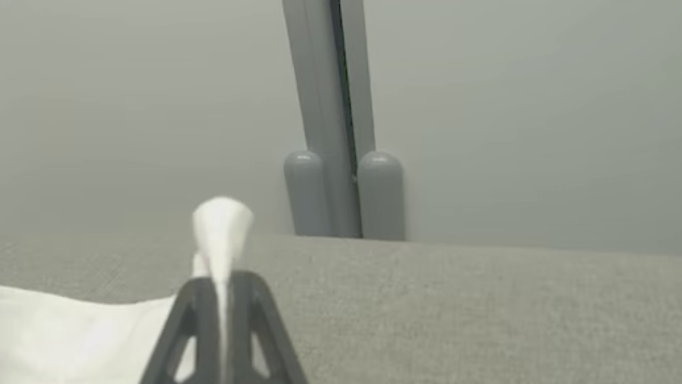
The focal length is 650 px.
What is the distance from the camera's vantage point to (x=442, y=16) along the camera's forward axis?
1.739 ft

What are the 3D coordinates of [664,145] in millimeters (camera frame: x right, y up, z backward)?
(237, 33, -546)

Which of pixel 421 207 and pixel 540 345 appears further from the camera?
pixel 421 207

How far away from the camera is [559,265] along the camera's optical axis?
0.955ft

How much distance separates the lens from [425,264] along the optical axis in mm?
300

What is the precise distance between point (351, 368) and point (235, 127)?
42.7 cm

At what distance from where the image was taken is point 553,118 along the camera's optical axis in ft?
1.818

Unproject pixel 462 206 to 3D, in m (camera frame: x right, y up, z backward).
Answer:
(0.105, -0.014, -0.620)

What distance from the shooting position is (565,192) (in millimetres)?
588

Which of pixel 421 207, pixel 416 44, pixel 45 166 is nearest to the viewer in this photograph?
pixel 416 44

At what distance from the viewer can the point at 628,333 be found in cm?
25.1

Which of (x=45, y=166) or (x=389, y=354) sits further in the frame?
(x=45, y=166)

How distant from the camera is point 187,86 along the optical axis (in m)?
0.617

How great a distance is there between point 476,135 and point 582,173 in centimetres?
8.7

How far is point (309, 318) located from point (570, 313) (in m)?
0.098

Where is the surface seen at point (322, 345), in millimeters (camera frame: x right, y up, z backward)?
(-8, -59, -253)

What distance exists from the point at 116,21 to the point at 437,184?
33.2 centimetres

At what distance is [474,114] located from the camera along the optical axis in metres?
0.569

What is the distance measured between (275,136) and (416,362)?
0.413 m

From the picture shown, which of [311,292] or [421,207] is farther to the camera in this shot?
[421,207]

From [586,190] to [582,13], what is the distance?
14.8 centimetres

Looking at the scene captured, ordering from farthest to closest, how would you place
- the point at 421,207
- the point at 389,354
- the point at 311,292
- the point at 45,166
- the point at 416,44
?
the point at 45,166 > the point at 421,207 > the point at 416,44 > the point at 311,292 > the point at 389,354

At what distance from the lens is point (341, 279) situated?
0.294m
